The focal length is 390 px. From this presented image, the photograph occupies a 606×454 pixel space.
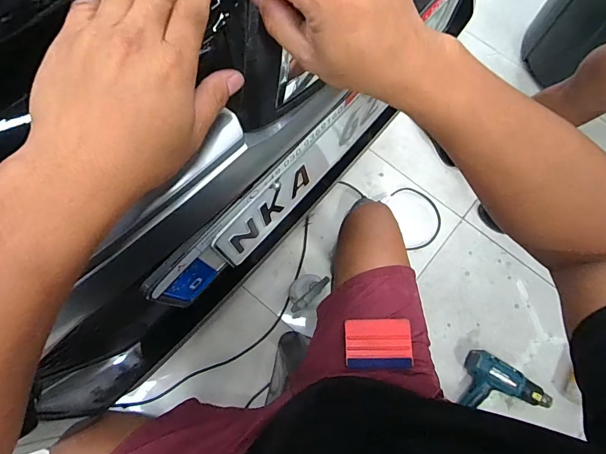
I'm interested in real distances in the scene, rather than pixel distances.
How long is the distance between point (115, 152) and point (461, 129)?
221 mm

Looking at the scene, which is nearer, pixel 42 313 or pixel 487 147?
pixel 42 313

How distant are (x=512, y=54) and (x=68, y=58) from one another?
1.471 meters

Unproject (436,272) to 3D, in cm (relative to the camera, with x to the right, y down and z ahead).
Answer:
(39.9, 13.6, 115.7)

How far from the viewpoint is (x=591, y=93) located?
2.511 feet

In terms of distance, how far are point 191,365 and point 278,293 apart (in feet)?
1.021

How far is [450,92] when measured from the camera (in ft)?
0.843

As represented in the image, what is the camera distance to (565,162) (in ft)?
0.895

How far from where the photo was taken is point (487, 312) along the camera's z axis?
1119 mm

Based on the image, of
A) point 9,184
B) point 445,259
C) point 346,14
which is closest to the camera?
point 9,184

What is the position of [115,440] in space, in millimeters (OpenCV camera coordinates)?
(-302, 345, 625)

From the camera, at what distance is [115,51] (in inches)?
7.90

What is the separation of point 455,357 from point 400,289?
602 mm

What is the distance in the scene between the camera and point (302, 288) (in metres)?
0.968

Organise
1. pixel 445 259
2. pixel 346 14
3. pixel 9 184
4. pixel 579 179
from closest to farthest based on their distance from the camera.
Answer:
pixel 9 184 → pixel 346 14 → pixel 579 179 → pixel 445 259

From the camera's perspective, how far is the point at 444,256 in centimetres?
116.2

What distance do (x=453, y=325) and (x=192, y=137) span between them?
1.068 metres

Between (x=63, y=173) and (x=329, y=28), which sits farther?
(x=329, y=28)

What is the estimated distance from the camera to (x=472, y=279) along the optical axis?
3.759 feet

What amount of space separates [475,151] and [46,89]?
0.271m

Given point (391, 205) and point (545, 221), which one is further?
point (391, 205)

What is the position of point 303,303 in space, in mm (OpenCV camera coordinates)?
(1, 164, 835)

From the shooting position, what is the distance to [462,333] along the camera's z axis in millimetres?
1110
